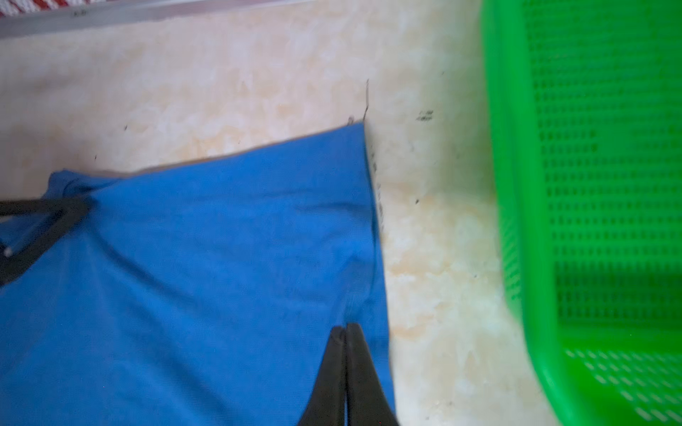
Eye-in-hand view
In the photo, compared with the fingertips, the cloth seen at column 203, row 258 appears higher.
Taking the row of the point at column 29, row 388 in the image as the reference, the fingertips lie above it.
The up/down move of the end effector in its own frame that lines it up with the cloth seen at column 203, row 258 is 63 mm down.
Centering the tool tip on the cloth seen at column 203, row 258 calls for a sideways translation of 140 mm to the left.
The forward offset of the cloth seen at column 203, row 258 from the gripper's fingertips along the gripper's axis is 133 mm.
